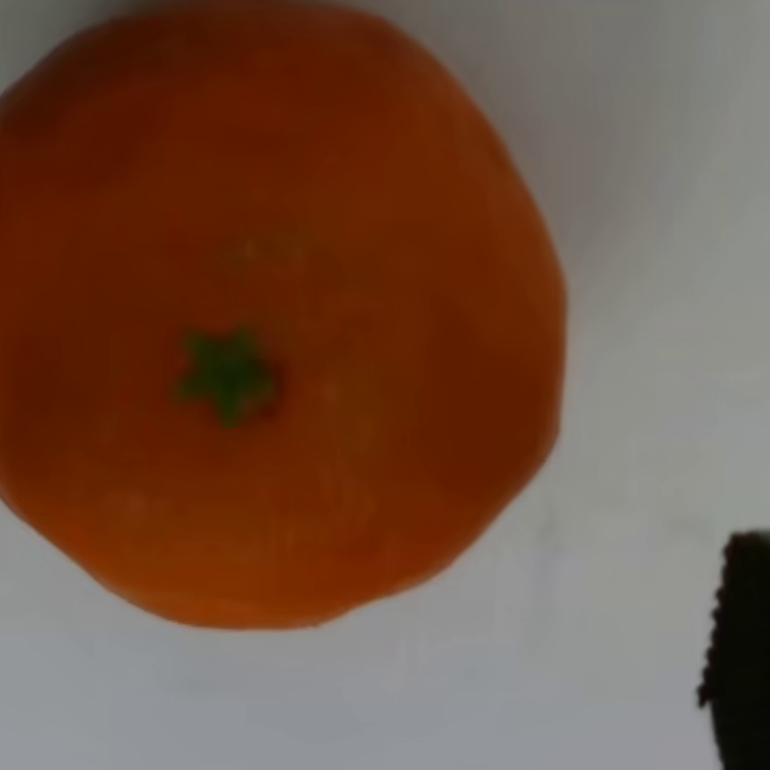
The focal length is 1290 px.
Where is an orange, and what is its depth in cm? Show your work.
Position in the image: (247, 304)
Edge pixels: (66, 42), (425, 580)
Span in pixels = √((425 - 66)² + (580 - 42)²) = 647 px
Physical span ≈ 7.0 cm
Distance from the camera = focal length · physical span / span in pixels = 1290 · 7.0 / 647 = 14.0 cm
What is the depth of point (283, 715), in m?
0.204
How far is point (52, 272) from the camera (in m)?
0.131
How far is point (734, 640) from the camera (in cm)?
11.8
